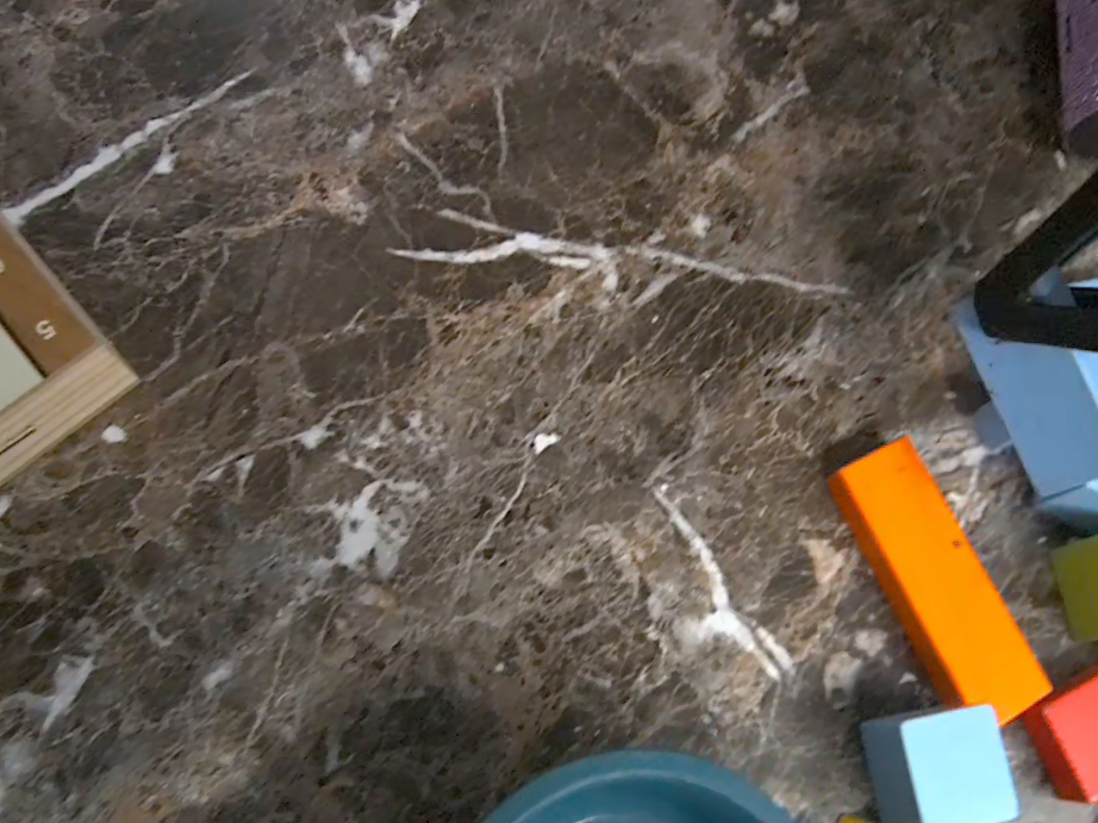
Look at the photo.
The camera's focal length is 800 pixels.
- width across the orange bar at [974, 653]: 1.3 inches.
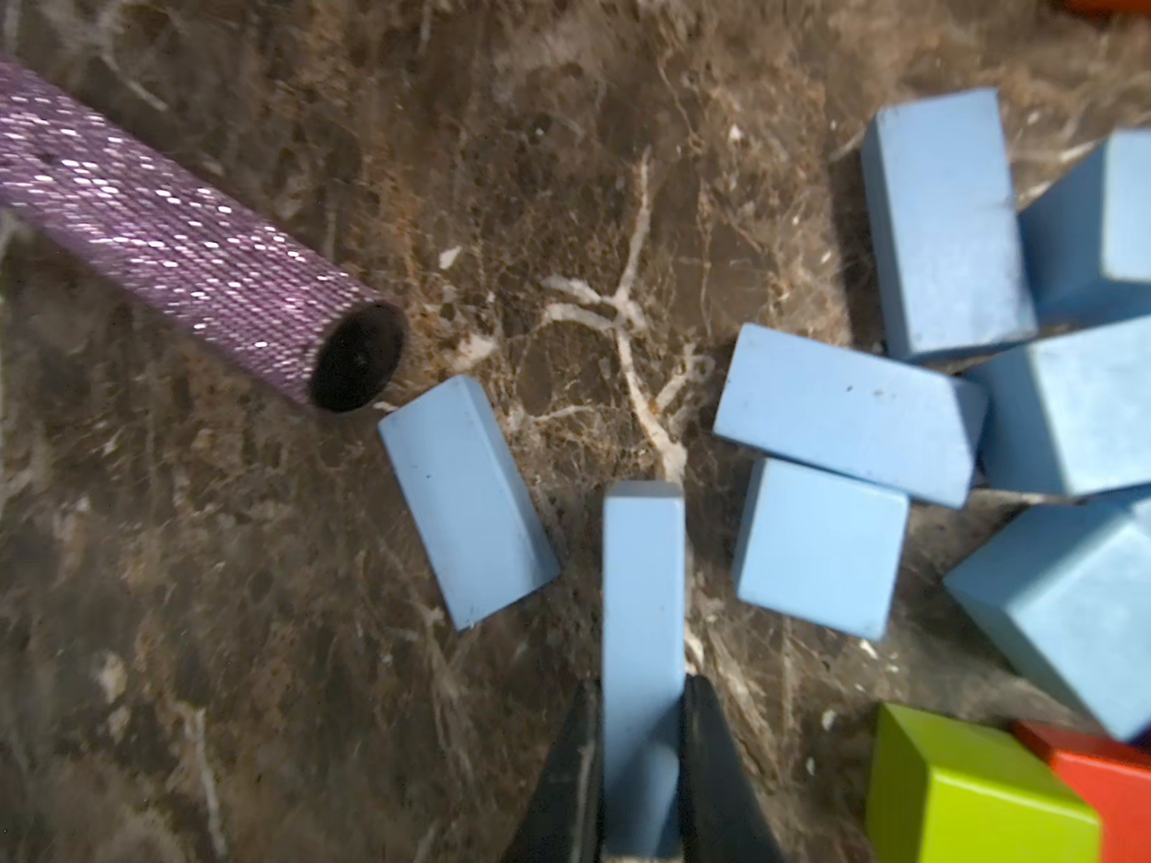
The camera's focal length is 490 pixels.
- width across the narrow light blue block at [486, 542]: 1.2 inches.
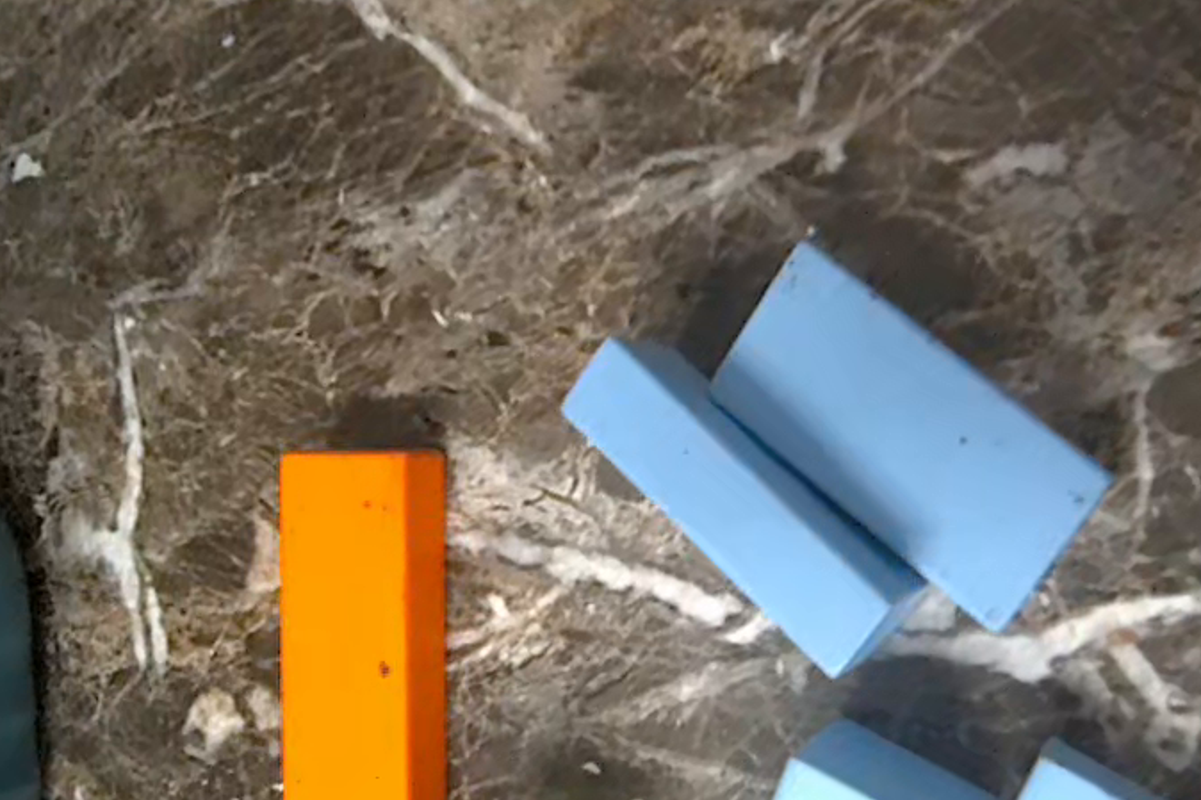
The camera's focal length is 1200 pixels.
- width across the blue block at [866, 403]: 1.1 inches.
